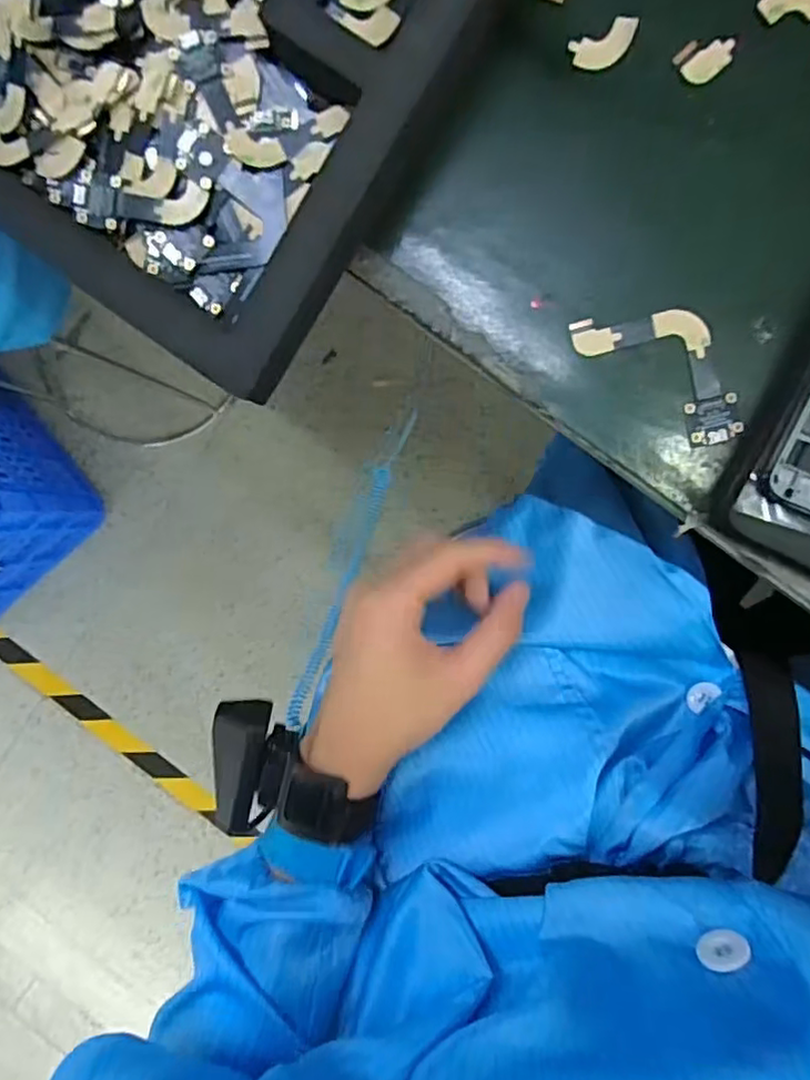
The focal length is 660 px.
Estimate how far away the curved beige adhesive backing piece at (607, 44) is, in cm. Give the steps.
Opposite edges: (570, 59), (639, 24)
Real size ≈ 3.1 cm
Apparent size = √((639 − 570)² + (59 − 24)²) = 77 px
Distance from the camera = focal length × real size / apparent size = 660 × 3.1 / 77 = 26.6 cm
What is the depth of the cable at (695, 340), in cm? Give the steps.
Opposite edges: (580, 319), (731, 442)
Real size ≈ 8.1 cm
Apparent size = √((731 − 580)² + (442 − 319)²) = 195 px
Distance from the camera = focal length × real size / apparent size = 660 × 8.1 / 195 = 27.4 cm
